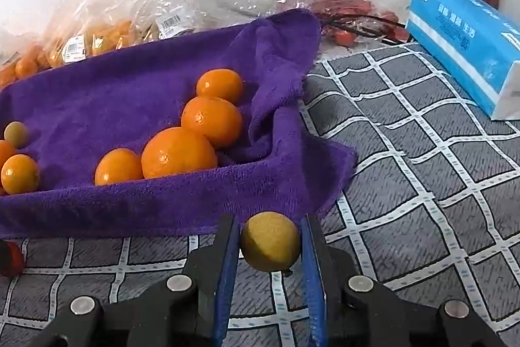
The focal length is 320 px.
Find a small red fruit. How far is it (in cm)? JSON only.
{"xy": [14, 259], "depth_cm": 13.9}
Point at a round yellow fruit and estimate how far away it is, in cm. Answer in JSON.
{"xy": [269, 241], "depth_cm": 10.7}
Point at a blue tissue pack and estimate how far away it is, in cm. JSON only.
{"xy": [486, 49], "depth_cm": 19.3}
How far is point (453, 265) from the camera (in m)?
0.121
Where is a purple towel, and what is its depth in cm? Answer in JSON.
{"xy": [140, 210], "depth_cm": 15.8}
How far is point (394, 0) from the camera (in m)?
0.367
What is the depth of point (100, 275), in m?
0.150
